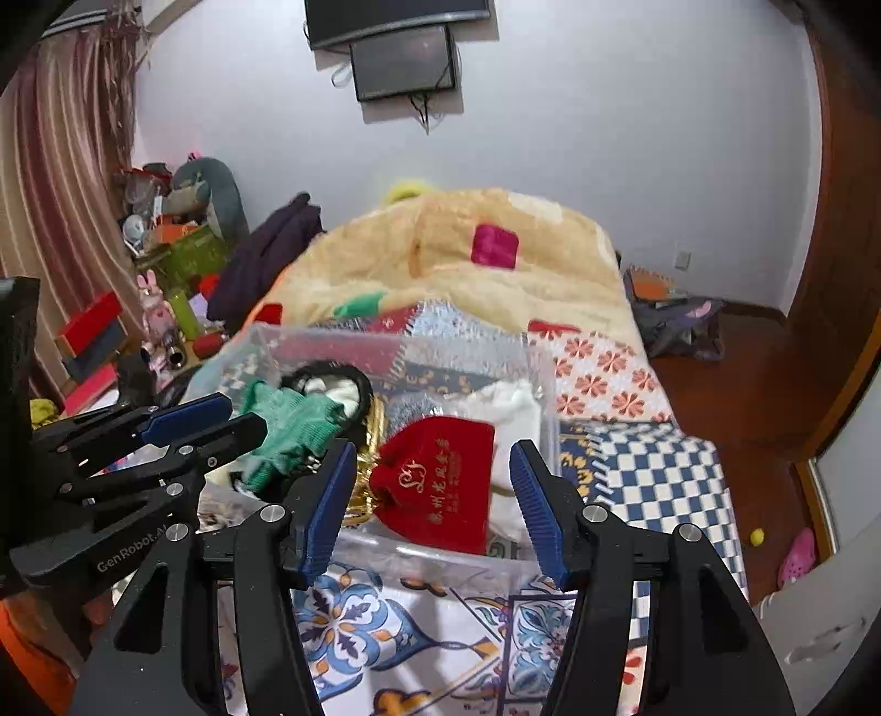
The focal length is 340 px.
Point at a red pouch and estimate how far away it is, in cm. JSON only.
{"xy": [441, 485], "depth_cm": 16.2}
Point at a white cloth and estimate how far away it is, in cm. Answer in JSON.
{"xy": [510, 408], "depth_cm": 20.0}
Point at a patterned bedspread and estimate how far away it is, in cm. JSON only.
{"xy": [650, 468], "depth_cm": 22.5}
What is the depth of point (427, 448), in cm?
16.9
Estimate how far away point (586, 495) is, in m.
0.218
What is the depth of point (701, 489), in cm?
20.0
